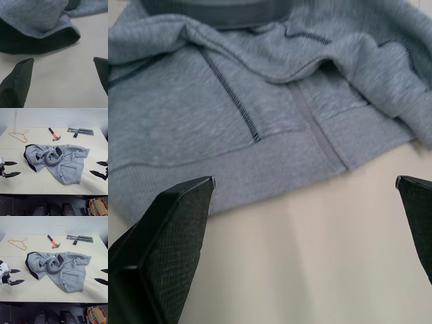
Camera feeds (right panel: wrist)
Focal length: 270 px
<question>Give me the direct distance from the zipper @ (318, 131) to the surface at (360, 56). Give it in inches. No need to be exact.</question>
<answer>3 inches.</answer>
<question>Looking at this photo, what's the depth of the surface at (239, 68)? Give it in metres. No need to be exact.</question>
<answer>0.25 metres.</answer>
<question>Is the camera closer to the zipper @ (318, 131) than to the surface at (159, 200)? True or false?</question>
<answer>False.</answer>
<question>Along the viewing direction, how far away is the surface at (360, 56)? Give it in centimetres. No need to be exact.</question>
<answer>24 centimetres.</answer>
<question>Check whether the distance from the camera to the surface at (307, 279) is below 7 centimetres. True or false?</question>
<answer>False.</answer>
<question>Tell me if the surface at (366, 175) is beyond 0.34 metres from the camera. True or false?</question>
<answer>False.</answer>
